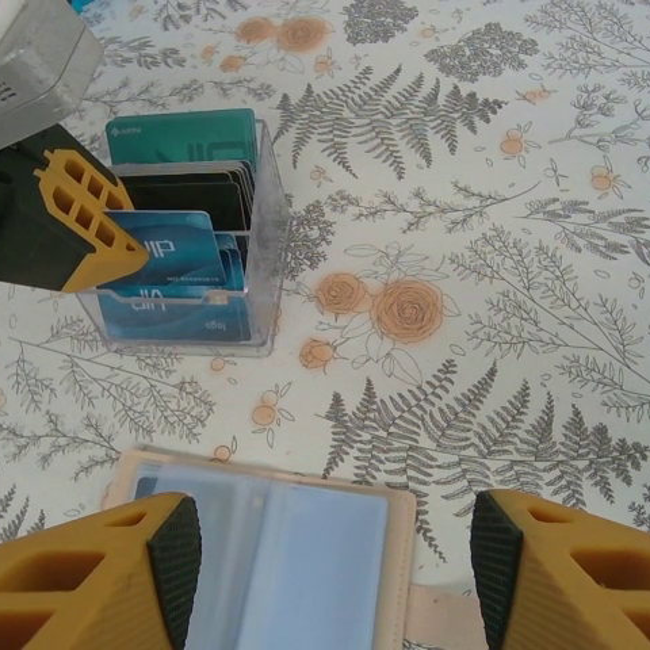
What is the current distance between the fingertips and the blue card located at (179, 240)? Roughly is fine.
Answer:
Something like 20 centimeters.
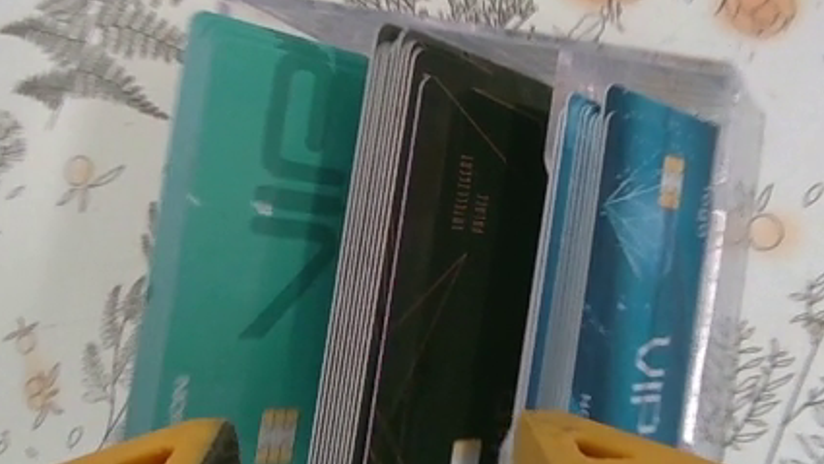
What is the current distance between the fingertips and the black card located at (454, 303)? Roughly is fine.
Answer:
Something like 6 centimeters.
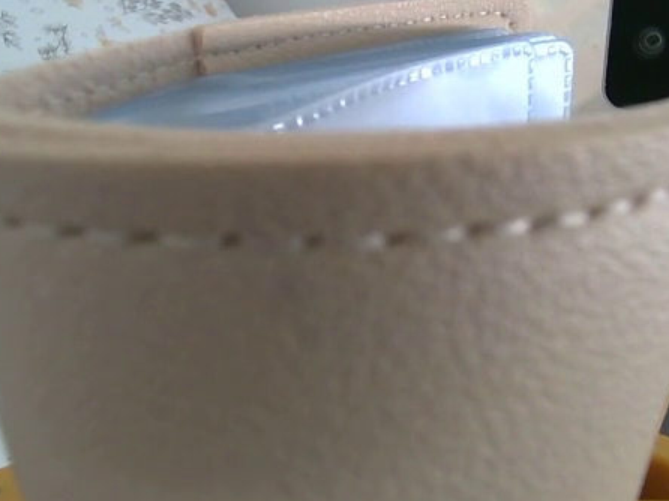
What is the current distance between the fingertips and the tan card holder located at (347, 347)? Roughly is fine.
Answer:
Something like 6 centimeters.
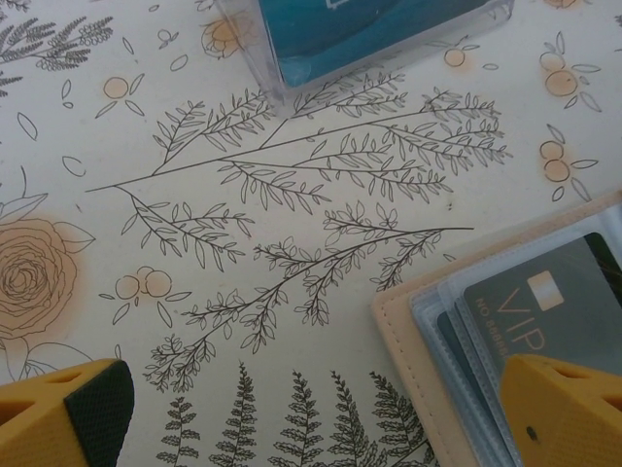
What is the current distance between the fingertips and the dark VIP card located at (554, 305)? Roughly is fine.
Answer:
Something like 8 centimeters.
